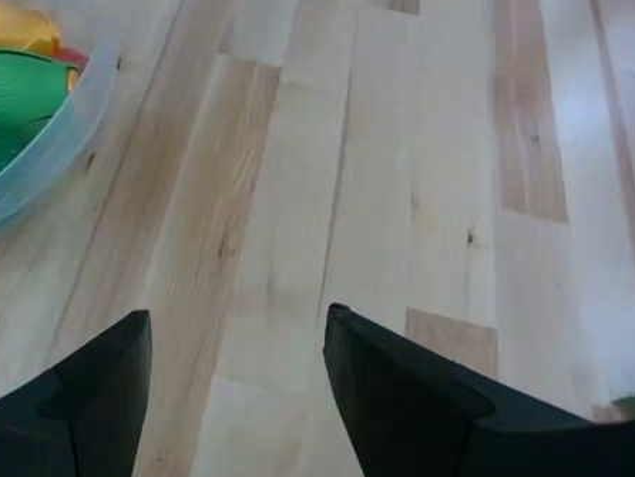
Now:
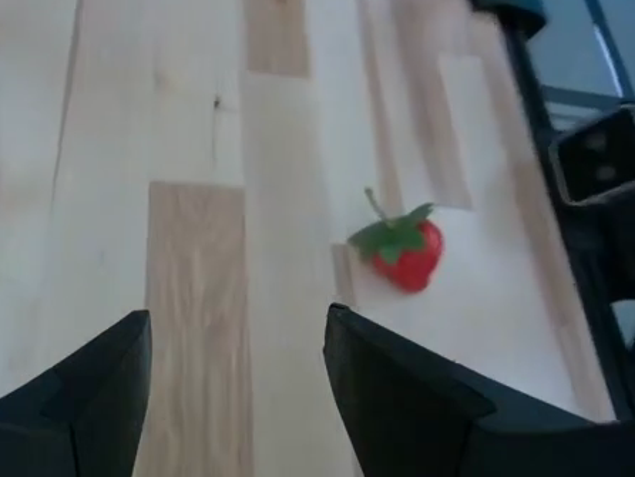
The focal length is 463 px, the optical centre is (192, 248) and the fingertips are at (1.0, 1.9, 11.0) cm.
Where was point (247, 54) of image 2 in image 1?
[501, 192]
